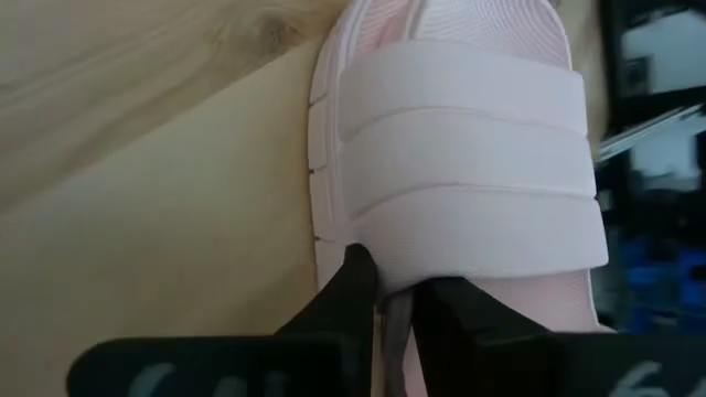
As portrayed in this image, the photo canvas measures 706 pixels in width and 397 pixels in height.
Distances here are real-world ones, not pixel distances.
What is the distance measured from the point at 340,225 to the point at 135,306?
60 millimetres

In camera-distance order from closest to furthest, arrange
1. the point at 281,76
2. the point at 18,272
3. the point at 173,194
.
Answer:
the point at 18,272, the point at 173,194, the point at 281,76

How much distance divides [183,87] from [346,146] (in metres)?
0.050

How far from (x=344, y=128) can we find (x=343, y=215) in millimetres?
29

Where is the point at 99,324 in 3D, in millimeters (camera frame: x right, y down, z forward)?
(-64, 30, 88)

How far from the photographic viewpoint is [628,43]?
1.760 feet

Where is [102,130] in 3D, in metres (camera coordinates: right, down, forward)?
(-0.063, -0.018, 0.087)

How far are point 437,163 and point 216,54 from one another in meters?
0.074

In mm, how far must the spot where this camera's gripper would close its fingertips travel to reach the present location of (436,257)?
21

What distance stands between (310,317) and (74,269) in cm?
6.2

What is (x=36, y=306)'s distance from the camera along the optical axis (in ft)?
0.260

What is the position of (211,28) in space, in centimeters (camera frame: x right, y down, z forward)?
(-4.4, -5.2, 10.7)

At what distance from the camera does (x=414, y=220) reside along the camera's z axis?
3.82 inches

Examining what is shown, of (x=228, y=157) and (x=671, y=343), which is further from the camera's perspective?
(x=228, y=157)

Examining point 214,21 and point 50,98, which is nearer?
point 50,98

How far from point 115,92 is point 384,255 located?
8.1 cm

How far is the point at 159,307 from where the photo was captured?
0.097m

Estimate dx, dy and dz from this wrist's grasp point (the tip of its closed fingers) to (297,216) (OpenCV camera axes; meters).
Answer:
(-0.031, -0.014, 0.019)

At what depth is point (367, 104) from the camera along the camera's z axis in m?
0.112

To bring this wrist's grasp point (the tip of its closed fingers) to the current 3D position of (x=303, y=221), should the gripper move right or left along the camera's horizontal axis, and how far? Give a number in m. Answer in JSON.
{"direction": "left", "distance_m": 0.029}

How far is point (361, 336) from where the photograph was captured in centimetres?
6.0

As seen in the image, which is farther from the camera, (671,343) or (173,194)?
(173,194)

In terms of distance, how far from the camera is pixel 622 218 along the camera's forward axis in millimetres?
685

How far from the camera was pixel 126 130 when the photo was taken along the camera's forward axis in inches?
3.59

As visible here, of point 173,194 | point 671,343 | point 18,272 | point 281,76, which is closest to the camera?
point 671,343

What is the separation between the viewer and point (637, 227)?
682 millimetres

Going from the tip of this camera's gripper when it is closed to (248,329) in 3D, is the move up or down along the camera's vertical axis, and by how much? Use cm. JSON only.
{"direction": "down", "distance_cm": 2.2}
